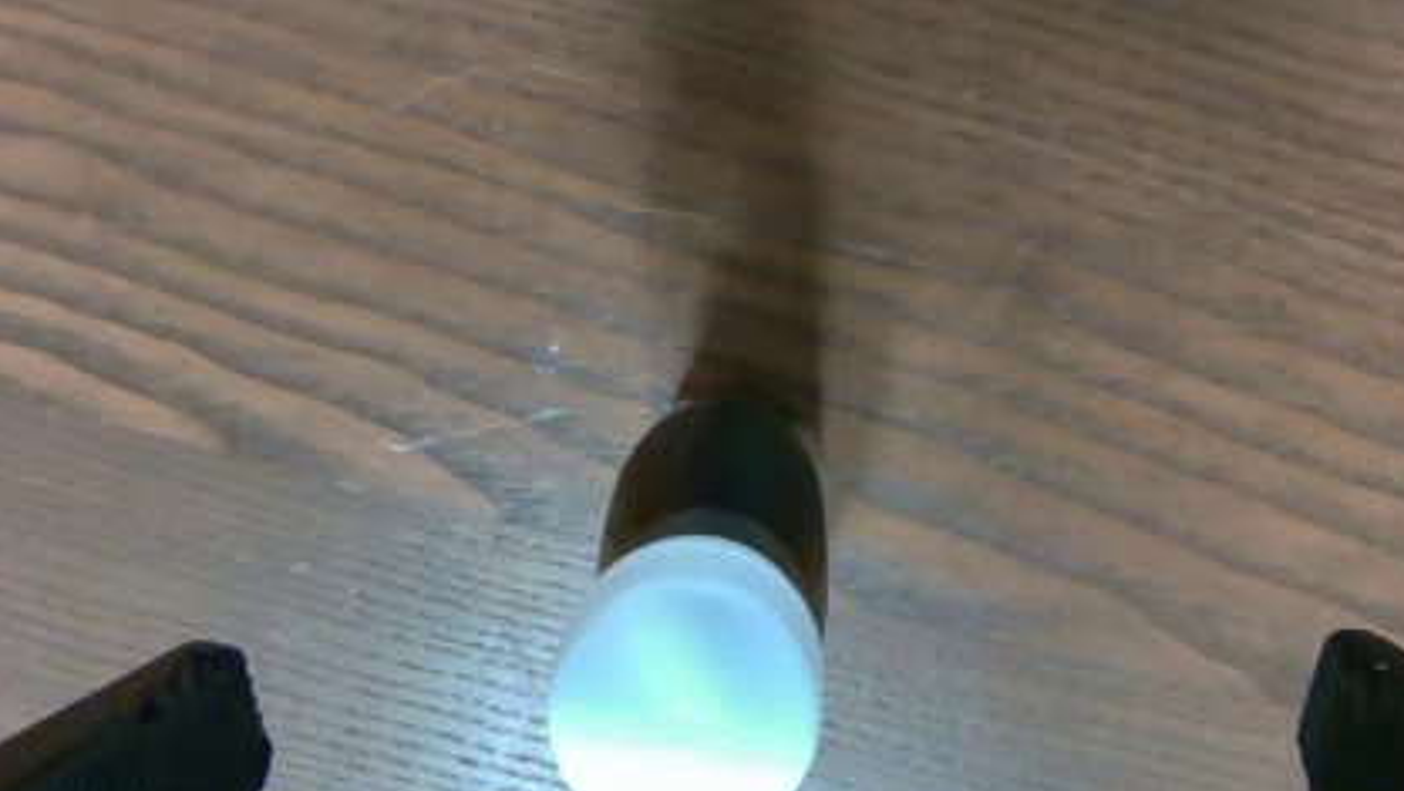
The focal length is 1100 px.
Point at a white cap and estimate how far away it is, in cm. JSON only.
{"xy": [685, 721], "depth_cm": 11.3}
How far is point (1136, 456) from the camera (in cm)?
22.4
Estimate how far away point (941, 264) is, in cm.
22.4
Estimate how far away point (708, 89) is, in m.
0.225
